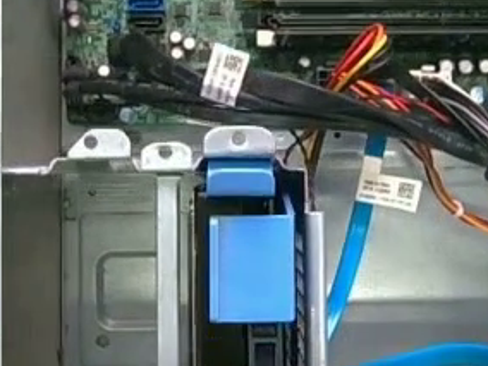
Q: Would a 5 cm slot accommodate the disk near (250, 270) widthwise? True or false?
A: True
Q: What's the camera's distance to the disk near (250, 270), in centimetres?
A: 16.8 cm.
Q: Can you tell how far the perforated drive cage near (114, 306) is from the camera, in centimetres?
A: 31.8 cm.
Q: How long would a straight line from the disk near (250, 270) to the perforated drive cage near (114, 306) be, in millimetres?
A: It's about 169 mm.
